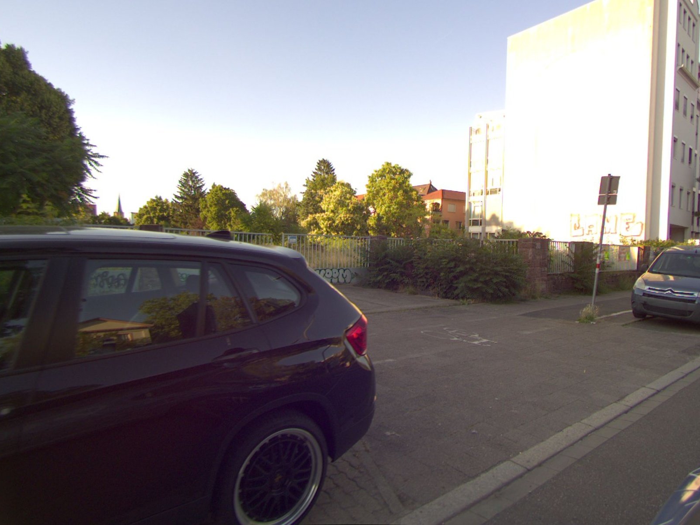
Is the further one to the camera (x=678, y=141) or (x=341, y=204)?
(x=341, y=204)

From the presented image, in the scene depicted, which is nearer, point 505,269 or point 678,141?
point 505,269

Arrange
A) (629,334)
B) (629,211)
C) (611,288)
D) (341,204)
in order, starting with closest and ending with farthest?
(629,334) < (611,288) < (629,211) < (341,204)

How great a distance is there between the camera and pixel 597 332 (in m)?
8.05

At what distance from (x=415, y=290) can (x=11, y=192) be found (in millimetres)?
11430

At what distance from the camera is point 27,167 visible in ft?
39.7

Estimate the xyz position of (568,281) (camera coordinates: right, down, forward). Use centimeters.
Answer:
(746, 61, 1476)

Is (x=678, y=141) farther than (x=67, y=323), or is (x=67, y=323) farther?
(x=678, y=141)

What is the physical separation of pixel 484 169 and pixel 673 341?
48.7 m

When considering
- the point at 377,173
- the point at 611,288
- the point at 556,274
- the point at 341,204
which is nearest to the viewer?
the point at 556,274

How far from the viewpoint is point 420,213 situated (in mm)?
52358

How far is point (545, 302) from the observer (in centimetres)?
1162

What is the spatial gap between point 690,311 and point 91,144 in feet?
54.7

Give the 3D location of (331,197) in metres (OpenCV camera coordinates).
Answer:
(-2.96, -10.17, 70.64)

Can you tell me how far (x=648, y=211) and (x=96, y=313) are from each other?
38625mm

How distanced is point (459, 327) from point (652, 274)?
5447mm

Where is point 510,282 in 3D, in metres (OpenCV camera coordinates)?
(4.46, 0.53, 11.94)

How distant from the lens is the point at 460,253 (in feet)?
38.9

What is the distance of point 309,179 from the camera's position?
257 ft

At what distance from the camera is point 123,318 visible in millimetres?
3194

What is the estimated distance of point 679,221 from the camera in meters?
34.3

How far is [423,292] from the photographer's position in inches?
507

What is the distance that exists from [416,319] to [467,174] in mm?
49613
